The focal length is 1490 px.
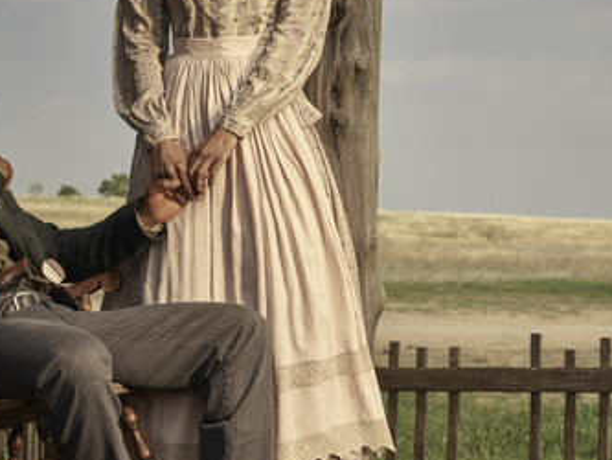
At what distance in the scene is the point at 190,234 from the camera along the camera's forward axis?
14.5 ft

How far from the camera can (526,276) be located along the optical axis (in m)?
30.0

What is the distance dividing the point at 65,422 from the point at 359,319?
1.00 meters

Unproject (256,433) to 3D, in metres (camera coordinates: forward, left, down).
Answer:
(4.03, 0.13, 0.54)

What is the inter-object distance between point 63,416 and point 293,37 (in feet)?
4.22

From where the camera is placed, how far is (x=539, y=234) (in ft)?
145

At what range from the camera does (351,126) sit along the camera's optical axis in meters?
4.68

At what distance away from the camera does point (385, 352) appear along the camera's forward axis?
16.9m

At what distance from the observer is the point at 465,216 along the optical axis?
170ft

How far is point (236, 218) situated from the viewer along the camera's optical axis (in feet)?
14.4

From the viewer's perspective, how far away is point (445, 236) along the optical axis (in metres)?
42.2

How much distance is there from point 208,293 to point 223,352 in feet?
1.20

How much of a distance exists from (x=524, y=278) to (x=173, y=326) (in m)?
25.8

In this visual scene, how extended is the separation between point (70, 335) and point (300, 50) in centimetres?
107

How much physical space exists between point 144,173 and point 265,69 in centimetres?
51

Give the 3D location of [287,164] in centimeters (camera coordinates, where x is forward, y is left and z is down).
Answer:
(440, 5, -19)

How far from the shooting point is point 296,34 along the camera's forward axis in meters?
4.36

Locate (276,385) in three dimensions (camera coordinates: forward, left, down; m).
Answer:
(4.32, 0.08, 0.45)
